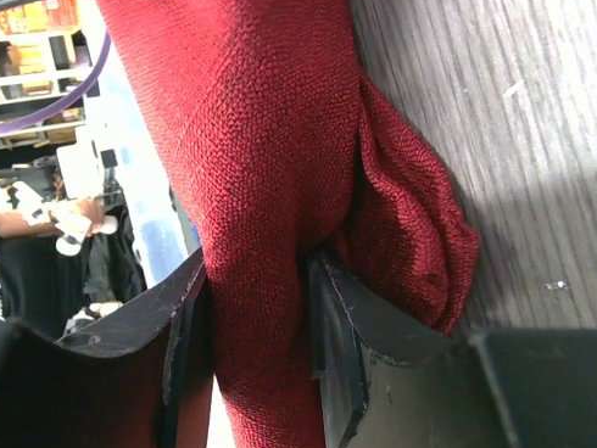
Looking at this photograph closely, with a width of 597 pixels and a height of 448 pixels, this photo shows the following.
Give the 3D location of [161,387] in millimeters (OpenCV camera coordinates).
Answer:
(-19, 23, 66)

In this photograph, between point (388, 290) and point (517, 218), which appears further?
point (388, 290)

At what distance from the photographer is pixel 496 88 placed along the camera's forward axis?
0.08 metres

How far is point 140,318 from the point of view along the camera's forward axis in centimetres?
8.5

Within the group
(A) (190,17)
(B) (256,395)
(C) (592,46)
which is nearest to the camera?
(C) (592,46)

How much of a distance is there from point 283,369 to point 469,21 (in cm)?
8.7

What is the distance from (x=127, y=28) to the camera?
10.0 centimetres

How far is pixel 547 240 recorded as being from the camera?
8.2cm

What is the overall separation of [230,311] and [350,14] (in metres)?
0.07

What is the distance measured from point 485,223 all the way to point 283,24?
5.5cm

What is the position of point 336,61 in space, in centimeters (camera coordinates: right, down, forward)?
(0.8, -3.5, 10.0)

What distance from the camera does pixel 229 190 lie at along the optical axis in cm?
10.1

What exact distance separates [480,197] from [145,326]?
0.217ft

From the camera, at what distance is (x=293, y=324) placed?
0.12 metres

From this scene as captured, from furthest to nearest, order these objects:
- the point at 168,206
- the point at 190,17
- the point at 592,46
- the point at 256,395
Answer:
the point at 168,206
the point at 256,395
the point at 190,17
the point at 592,46

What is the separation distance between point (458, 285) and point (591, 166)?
0.116ft

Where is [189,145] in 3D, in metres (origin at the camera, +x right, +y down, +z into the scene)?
(-0.023, -0.017, 0.101)

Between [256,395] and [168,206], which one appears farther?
[168,206]

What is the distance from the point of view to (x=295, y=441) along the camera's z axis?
0.408 ft

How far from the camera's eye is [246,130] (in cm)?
9.6

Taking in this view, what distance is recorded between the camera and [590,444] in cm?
3.1

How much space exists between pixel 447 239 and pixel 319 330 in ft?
0.14
